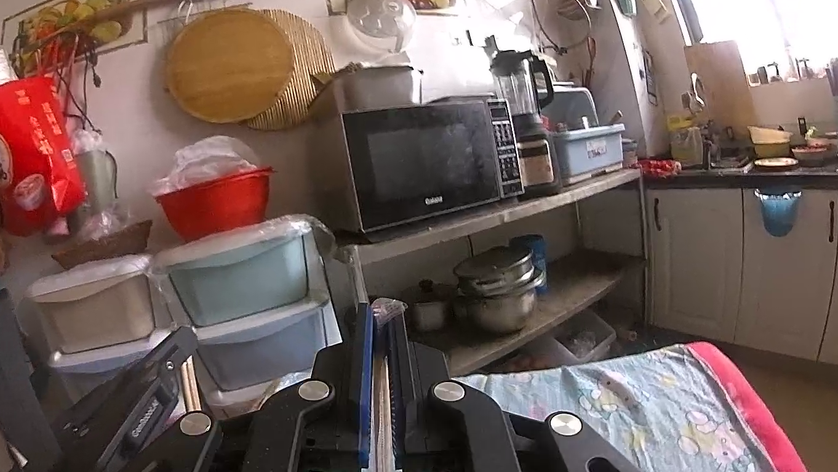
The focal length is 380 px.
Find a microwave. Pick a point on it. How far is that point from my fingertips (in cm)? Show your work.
Where the fingertips would meet: at (381, 327), depth ~ 12.9 cm
Microwave: at (387, 167), depth ~ 80.6 cm
Forward = object depth - fingertip depth = 80.6 - 12.9 = 67.7 cm
Right of the fingertips ~ 1.8 cm
Down from the fingertips ~ -15.6 cm
Total distance = sqrt(forward**2 + right**2 + down**2) = sqrt(67.7**2 + 1.8**2 + (-15.6)**2) = 69.5 cm
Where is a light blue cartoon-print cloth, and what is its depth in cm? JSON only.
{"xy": [657, 406], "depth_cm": 35.6}
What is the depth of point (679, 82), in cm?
129.5
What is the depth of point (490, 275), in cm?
94.2
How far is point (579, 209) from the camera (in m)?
1.518
